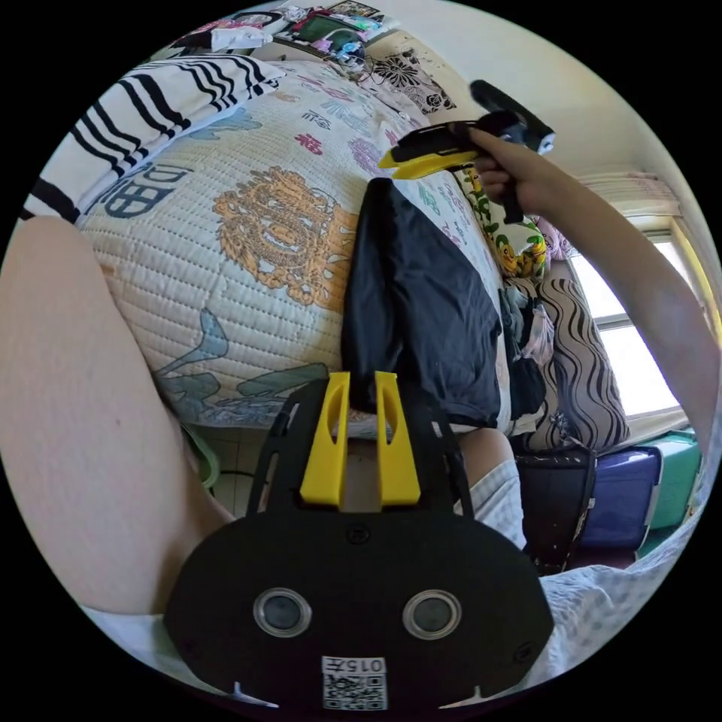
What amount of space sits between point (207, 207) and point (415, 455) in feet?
0.729

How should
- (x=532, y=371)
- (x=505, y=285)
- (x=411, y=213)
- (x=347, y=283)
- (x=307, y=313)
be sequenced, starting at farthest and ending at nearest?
(x=505, y=285) > (x=532, y=371) > (x=411, y=213) > (x=347, y=283) > (x=307, y=313)

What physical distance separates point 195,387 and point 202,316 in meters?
0.061

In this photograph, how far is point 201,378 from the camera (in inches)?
5.29

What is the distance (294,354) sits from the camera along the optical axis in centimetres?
16.3

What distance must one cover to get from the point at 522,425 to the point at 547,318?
0.541m

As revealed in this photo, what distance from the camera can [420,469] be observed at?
69 millimetres

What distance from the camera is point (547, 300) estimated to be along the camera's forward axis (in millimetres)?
951

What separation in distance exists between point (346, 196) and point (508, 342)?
33.70 inches

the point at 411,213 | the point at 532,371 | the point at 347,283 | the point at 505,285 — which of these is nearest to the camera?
the point at 347,283

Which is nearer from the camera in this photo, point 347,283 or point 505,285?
point 347,283

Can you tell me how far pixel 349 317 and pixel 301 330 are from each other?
4.9 centimetres

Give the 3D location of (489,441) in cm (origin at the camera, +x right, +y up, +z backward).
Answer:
(27.5, -16.0, -40.1)

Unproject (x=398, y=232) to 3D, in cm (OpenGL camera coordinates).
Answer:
(4.7, 18.2, -24.7)

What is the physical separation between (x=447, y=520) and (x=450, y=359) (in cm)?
29.8

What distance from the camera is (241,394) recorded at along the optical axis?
15.8cm

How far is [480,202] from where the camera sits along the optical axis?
0.954m

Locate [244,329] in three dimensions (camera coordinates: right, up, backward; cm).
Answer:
(-8.5, 2.9, -13.6)

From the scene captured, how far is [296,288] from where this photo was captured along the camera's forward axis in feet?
0.535

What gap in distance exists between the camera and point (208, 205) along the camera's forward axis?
0.369 ft

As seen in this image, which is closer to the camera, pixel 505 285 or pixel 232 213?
pixel 232 213

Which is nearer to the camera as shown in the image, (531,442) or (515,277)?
(531,442)

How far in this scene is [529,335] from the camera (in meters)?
0.777
